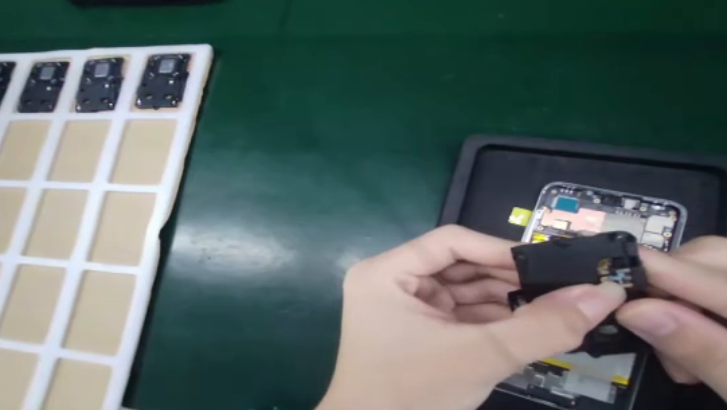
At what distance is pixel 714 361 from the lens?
0.485 feet

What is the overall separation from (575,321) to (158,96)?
35.5cm

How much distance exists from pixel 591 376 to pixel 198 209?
285 mm

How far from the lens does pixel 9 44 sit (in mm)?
398

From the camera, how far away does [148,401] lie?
0.273 m

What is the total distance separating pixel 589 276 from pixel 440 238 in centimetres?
5.4

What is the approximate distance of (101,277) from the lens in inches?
11.88

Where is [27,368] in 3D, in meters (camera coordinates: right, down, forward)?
(-0.244, 0.157, 0.283)

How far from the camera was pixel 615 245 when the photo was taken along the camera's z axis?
15.5 cm

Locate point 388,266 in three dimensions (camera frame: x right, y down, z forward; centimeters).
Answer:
(1.0, 3.4, 18.0)

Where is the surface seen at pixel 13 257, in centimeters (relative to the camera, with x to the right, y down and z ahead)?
(-28.0, 5.6, 31.7)

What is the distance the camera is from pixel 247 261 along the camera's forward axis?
29.6 cm

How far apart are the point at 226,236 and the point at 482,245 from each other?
198 millimetres

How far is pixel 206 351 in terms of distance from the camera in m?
0.279

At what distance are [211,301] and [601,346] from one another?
0.229 metres

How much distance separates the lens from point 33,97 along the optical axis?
366 millimetres

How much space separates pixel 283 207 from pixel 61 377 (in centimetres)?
22.4

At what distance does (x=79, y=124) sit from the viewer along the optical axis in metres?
0.356
